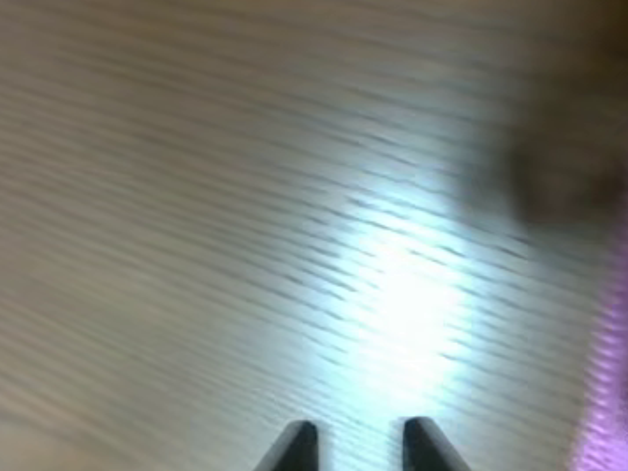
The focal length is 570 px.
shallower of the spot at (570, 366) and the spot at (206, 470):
The spot at (570, 366)
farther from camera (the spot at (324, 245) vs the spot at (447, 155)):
The spot at (324, 245)
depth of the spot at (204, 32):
4.7 inches
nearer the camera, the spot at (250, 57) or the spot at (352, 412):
The spot at (250, 57)
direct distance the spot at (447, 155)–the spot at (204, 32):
2.2 inches
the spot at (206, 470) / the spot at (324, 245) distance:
4.2 inches
